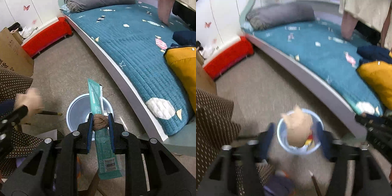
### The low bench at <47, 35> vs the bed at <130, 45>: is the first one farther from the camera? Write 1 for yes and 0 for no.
1

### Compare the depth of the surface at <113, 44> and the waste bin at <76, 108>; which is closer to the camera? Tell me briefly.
Closer: the surface at <113, 44>

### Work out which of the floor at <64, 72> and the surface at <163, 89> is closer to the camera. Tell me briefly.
Should be the surface at <163, 89>.

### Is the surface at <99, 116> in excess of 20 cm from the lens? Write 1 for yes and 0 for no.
0

